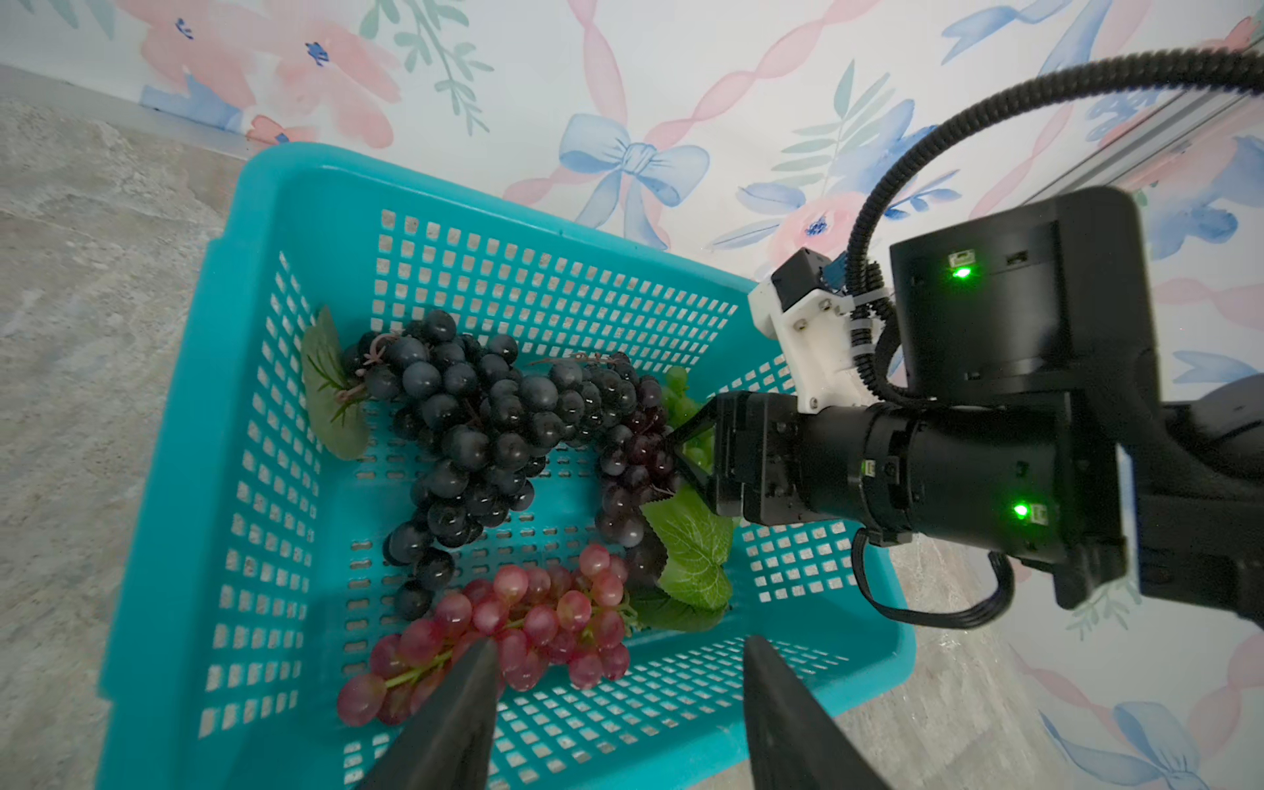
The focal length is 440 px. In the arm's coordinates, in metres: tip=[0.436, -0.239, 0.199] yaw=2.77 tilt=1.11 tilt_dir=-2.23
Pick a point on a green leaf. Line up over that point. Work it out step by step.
Green leaf: at (695, 533)
Spot straight below the gripper: (449, 683)
Error right in the image ≈ 0.116 m
Error up in the image ≈ 0.072 m
Image right, in the arm's axes = (cos(yaw), sin(yaw)) = (cos(2.77), sin(2.77)) = (-0.932, 0.363)
Image up, in the arm's axes = (-sin(yaw), cos(yaw)) = (-0.363, -0.932)
Move = error right · image right + error up · image up = 0.116 · (-0.932, 0.363) + 0.072 · (-0.363, -0.932) = (-0.134, -0.025) m
New position = tip + move = (0.436, -0.239) + (-0.134, -0.025) = (0.302, -0.264) m
Length of the move = √((-0.134)² + (-0.025)²) = 0.136 m
Lined up already (within 0.02 m)? 0.136 ≥ 0.02, so no
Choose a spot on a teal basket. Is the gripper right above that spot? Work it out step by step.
Teal basket: at (261, 585)
Spot straight below the gripper: (449, 683)
Error right in the image ≈ -0.084 m
Error up in the image ≈ 0.026 m
Image right, in the arm's axes = (cos(yaw), sin(yaw)) = (cos(2.77), sin(2.77)) = (-0.932, 0.363)
Image up, in the arm's axes = (-sin(yaw), cos(yaw)) = (-0.363, -0.932)
Move = error right · image right + error up · image up = -0.084 · (-0.932, 0.363) + 0.026 · (-0.363, -0.932) = (0.069, -0.055) m
New position = tip + move = (0.436, -0.239) + (0.069, -0.055) = (0.505, -0.294) m
Length of the move = √(0.069² + (-0.055)²) = 0.088 m
Lined up (within 0.02 m)? 0.088 ≥ 0.02, so no
